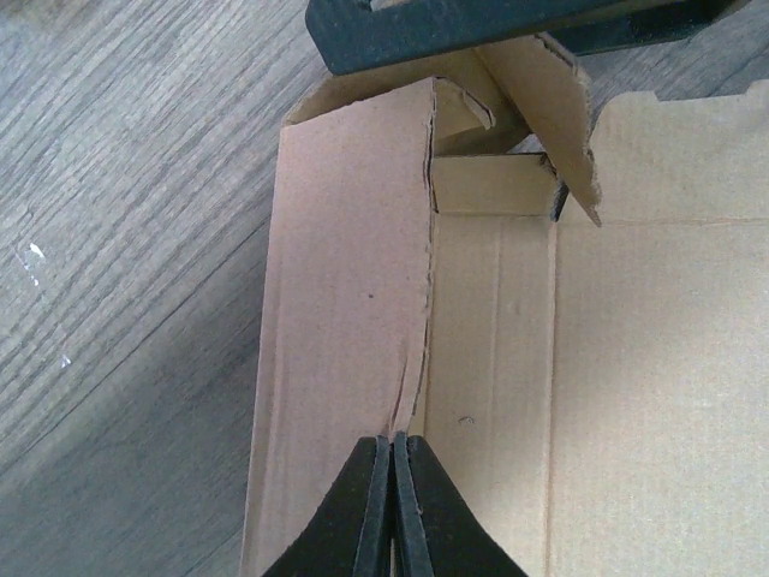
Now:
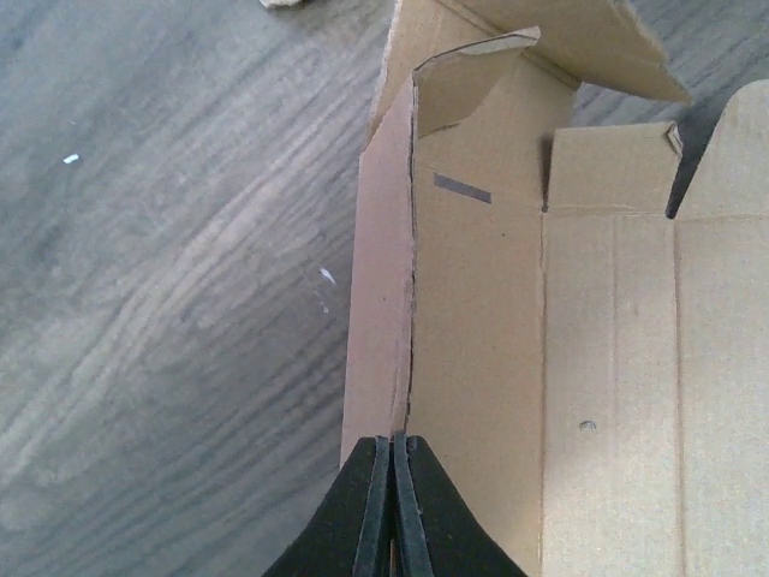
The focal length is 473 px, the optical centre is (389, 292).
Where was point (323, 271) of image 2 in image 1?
[33, 246]
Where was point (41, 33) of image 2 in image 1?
out of view
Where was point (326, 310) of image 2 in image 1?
[36, 283]
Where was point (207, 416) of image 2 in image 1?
out of view
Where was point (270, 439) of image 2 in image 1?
out of view
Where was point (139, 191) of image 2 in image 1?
out of view
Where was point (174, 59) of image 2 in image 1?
out of view
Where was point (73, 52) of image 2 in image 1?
out of view
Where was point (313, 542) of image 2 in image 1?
on the gripper
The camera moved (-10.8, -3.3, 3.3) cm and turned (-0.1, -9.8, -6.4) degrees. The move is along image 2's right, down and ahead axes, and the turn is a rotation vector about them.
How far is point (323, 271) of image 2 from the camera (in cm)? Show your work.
Match in image 1: (33, 246)
Lens distortion: small
With the camera's turn undone = (33, 246) rotated by (0.1, 9.8, 6.4) degrees = (152, 219)
Shift in x = 152 - 323 = -171 px
Pixels from centre = 152 - 389 = -237 px
Depth = (focal length · move right - pixels from centre · move ahead) / shift = (473 · (-10.8) - (-237) · 3.3) / (-171) = (-5108.4 - (-782.1)) / (-171) = -4326.3 / (-171) = 25.3 cm
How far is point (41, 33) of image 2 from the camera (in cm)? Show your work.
Match in image 1: out of view, so can't triangulate
Estimated depth ≈ 37.5 cm
